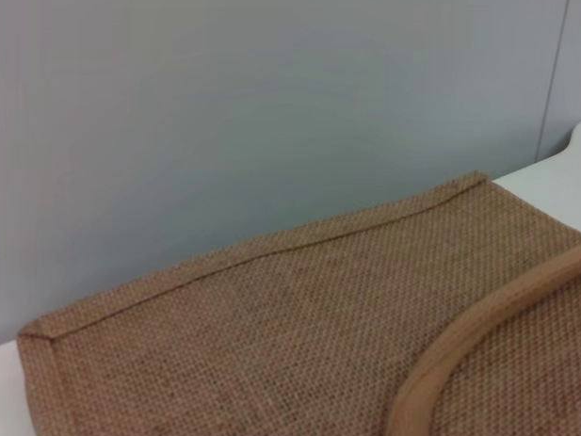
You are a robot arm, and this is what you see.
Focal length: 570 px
estimated 3D distance, the spot at pixel (323,59) to the spot at pixel (428,421): 17.4 centimetres.
the spot at pixel (533,312) range from camera: 24.4 centimetres.
measured depth of the spot at pixel (323,59): 28.6 centimetres.
